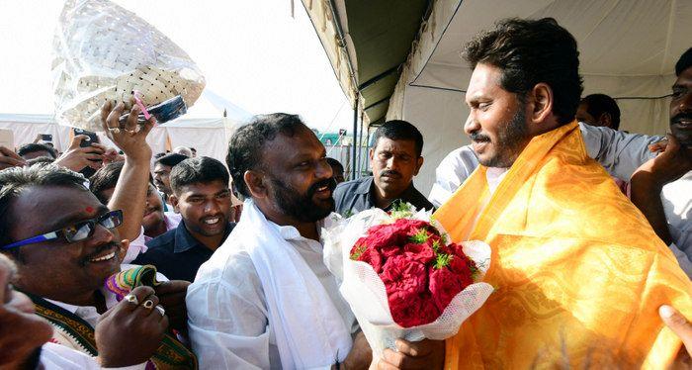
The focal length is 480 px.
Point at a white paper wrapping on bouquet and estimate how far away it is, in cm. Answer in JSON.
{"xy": [376, 292], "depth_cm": 82.7}
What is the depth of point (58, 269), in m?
1.079
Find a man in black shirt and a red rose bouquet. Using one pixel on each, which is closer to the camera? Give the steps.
Man in black shirt: at (197, 219), depth: about 179.3 cm
Red rose bouquet: at (405, 274), depth: about 81.9 cm
Depths: 81.9 < 179.3
Closer: red rose bouquet
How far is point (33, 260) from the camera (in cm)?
106.0
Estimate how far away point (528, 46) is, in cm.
105.7
